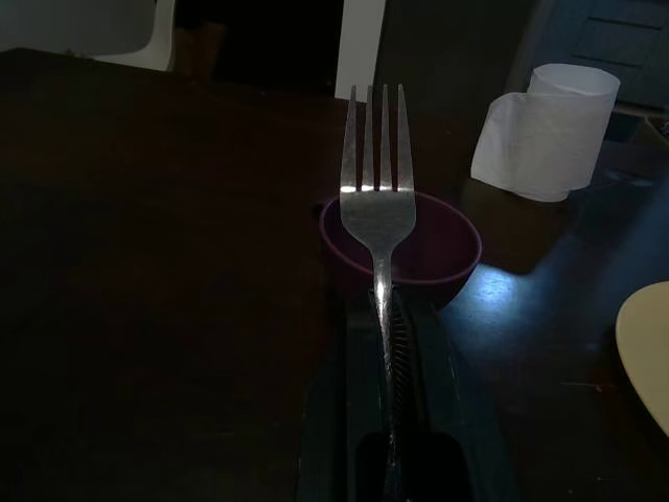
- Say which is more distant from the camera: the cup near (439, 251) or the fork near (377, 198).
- the cup
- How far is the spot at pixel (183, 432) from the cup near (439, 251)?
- about 16.7 cm
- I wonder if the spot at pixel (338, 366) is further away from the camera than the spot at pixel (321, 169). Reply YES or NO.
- NO
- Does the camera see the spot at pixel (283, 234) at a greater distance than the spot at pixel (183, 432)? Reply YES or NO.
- YES
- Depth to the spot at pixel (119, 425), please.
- about 18.9 cm
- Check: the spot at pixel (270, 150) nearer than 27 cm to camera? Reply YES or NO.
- NO
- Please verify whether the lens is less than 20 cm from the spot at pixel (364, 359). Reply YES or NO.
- YES
